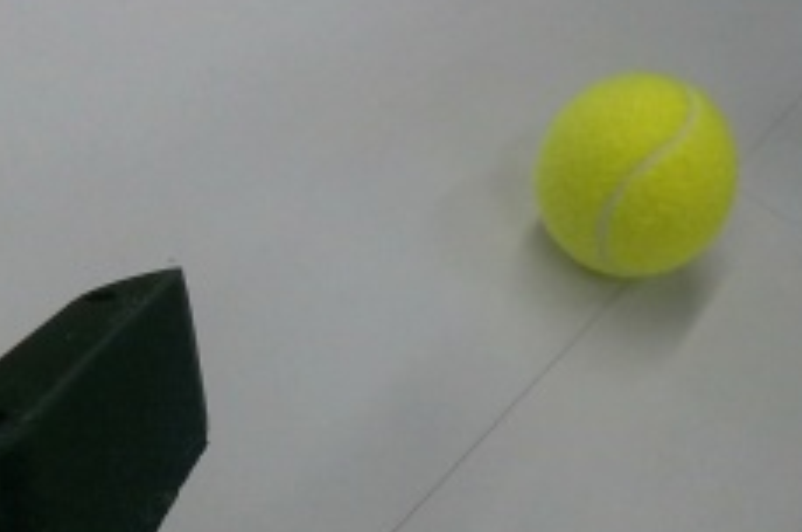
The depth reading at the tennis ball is 9 inches.
